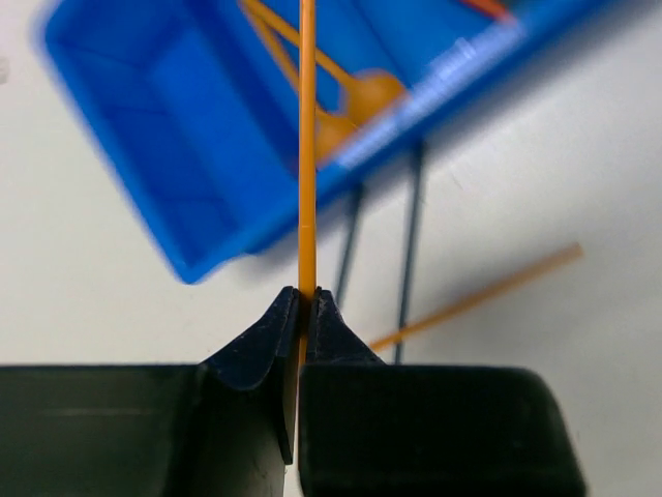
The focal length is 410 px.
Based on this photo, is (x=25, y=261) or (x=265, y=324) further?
(x=25, y=261)

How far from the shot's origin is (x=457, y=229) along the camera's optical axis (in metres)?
0.271

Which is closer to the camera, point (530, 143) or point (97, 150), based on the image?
point (530, 143)

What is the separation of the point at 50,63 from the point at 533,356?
0.372 meters

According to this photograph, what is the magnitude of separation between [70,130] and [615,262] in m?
0.450

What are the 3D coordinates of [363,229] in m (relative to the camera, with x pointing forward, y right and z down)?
(0.294, 0.029, -0.017)

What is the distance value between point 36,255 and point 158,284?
0.164 m

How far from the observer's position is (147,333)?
38.7cm

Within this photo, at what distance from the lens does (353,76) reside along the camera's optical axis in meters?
0.273

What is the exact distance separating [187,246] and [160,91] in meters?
0.148

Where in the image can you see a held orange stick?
(307, 145)

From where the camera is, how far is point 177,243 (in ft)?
0.847

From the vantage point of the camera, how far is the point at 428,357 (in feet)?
0.963

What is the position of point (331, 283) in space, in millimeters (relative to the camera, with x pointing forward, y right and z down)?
(310, 6, 23)

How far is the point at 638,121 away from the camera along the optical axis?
226 mm

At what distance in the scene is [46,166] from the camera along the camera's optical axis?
0.396 m

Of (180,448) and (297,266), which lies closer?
(180,448)

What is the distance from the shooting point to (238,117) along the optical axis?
1.018ft
